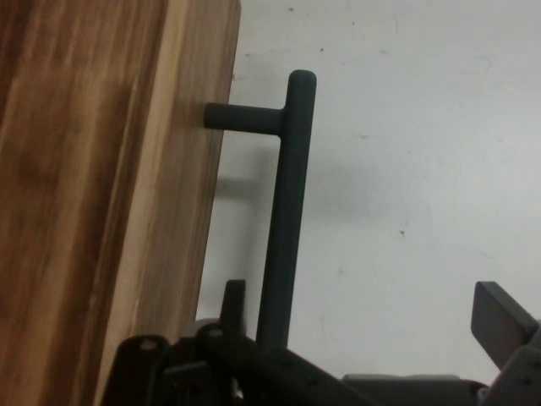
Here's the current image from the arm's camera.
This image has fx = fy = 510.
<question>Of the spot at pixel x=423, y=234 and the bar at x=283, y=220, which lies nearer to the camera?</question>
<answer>the bar at x=283, y=220</answer>
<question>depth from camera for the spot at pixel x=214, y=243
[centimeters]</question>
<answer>approx. 32 centimeters</answer>
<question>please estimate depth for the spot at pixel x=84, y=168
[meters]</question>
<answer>approx. 0.19 meters</answer>
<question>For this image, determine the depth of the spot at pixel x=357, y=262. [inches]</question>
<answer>approx. 12 inches</answer>
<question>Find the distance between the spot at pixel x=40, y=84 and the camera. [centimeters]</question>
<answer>approx. 20 centimeters</answer>
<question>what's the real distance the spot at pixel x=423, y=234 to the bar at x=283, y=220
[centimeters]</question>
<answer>approx. 11 centimeters</answer>
